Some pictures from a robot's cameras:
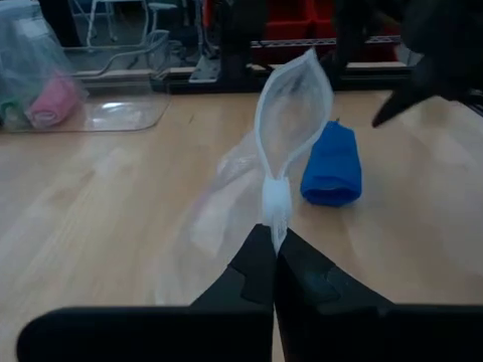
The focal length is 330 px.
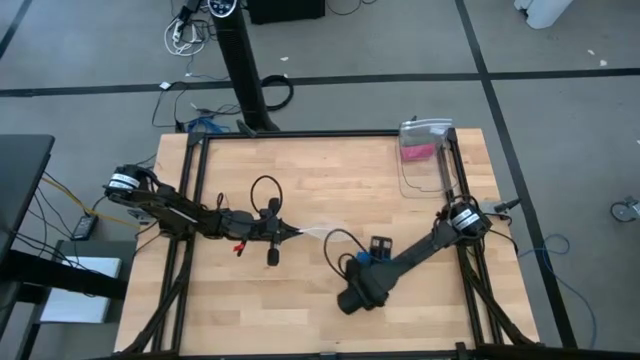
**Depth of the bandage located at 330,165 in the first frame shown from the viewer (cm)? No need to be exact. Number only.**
30

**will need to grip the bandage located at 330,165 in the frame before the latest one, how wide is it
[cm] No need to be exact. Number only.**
5

